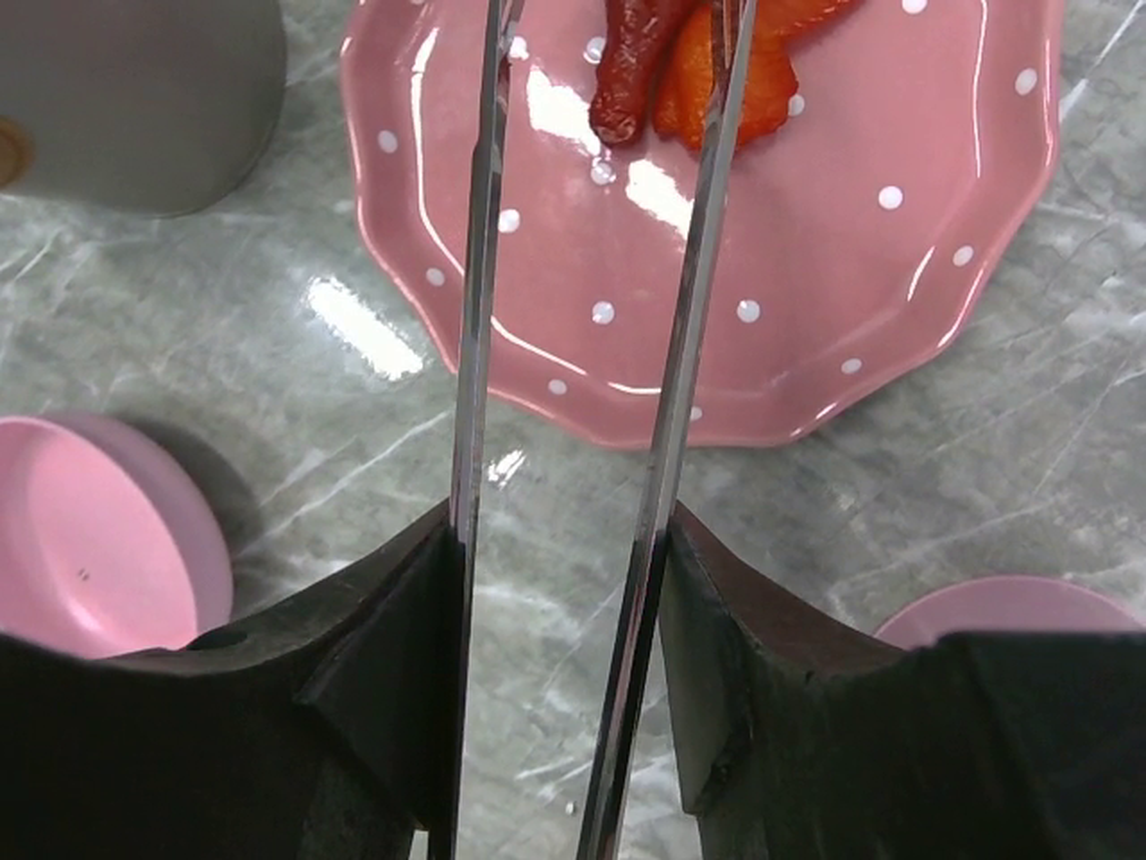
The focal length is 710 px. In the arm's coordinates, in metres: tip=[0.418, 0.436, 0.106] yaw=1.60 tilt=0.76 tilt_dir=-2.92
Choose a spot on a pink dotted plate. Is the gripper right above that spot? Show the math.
Pink dotted plate: pixel (842, 289)
Going straight down, the gripper lands at: (619, 447)
Gap right in the image ≈ 0.067 m
Gap up in the image ≈ 0.051 m
Image right, in the arm's axes = (cos(yaw), sin(yaw)) = (cos(1.60), sin(1.60)) = (-0.029, 1.000)
Image up, in the arm's axes = (-sin(yaw), cos(yaw)) = (-1.000, -0.029)
Move = gap right · image right + gap up · image up = 0.067 · (-0.029, 1.000) + 0.051 · (-1.000, -0.029) = (-0.053, 0.066) m
New position = tip + move = (0.418, 0.436) + (-0.053, 0.066) = (0.365, 0.502) m
Distance to move = √((-0.053)² + 0.066²) = 0.085 m
Lined up (within 0.02 m)? 0.085 ≥ 0.02, so no
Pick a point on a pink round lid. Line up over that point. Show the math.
Pink round lid: pixel (90, 540)
Going straight down, the gripper lands at: (619, 447)
Gap right in the image ≈ -0.205 m
Gap up in the image ≈ -0.042 m
Image right, in the arm's axes = (cos(yaw), sin(yaw)) = (cos(1.60), sin(1.60)) = (-0.029, 1.000)
Image up, in the arm's axes = (-sin(yaw), cos(yaw)) = (-1.000, -0.029)
Move = gap right · image right + gap up · image up = -0.205 · (-0.029, 1.000) + (-0.042) · (-1.000, -0.029) = (0.048, -0.204) m
New position = tip + move = (0.418, 0.436) + (0.048, -0.204) = (0.466, 0.232) m
Distance to move = √(0.048² + (-0.204)²) = 0.210 m
Already lined up (within 0.02 m)? 0.210 ≥ 0.02, so no
